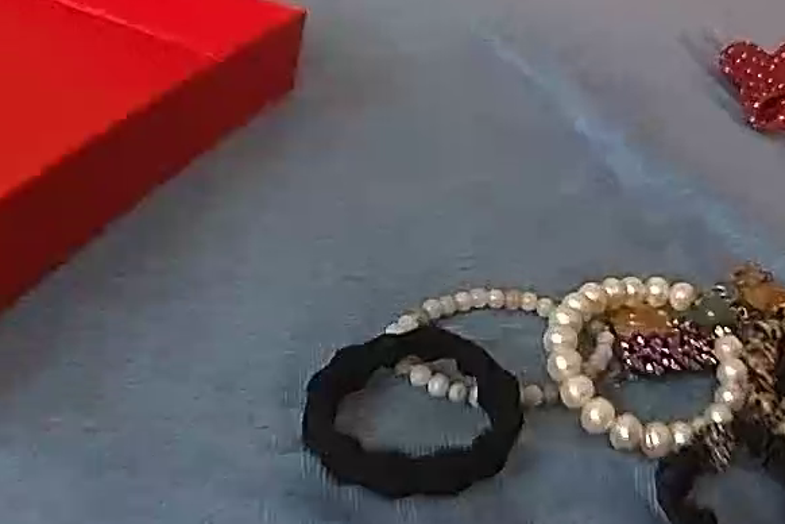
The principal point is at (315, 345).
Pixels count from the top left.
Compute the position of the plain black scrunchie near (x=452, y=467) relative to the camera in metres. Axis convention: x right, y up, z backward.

0.032, -0.029, -0.191

